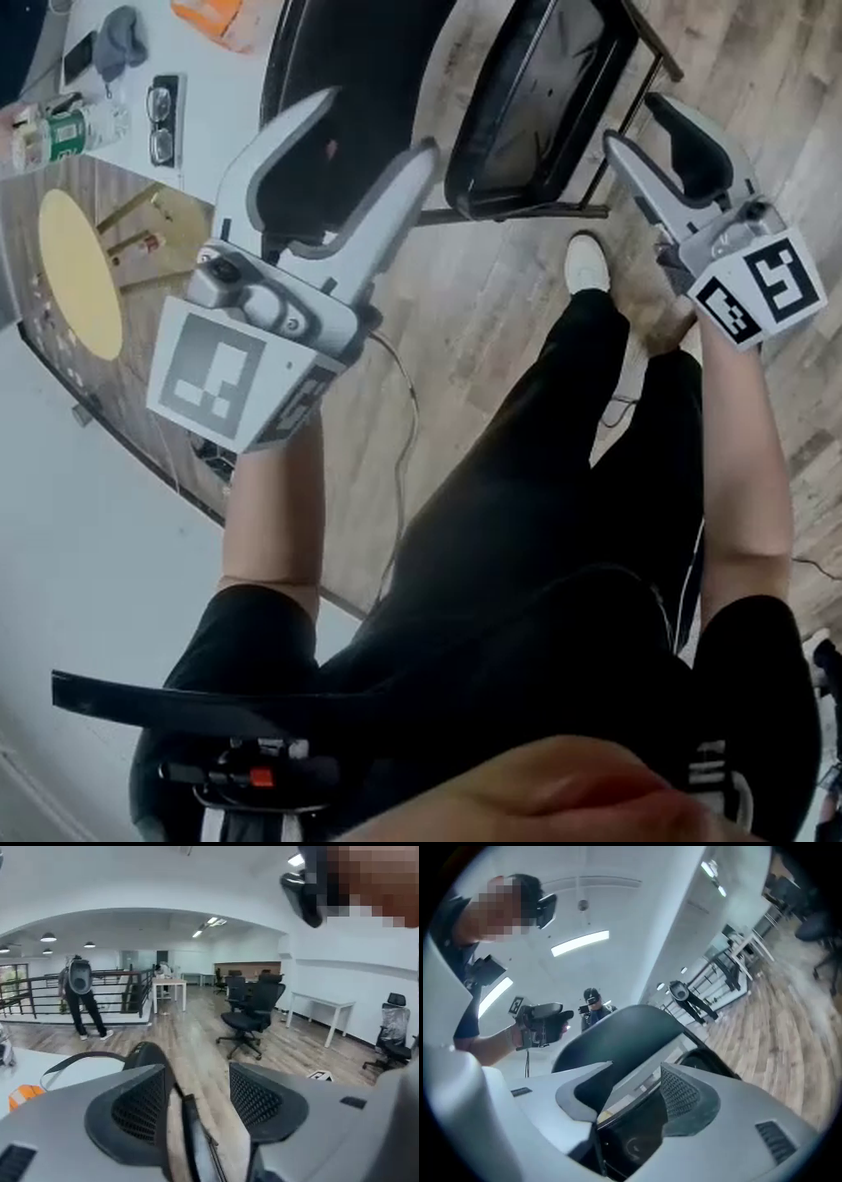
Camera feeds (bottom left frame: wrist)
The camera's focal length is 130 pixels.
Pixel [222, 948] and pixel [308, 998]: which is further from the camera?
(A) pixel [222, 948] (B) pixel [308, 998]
A

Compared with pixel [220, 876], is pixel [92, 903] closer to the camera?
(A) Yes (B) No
A

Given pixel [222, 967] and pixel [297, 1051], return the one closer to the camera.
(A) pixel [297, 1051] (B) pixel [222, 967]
A

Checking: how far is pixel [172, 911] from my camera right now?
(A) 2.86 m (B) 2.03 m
B

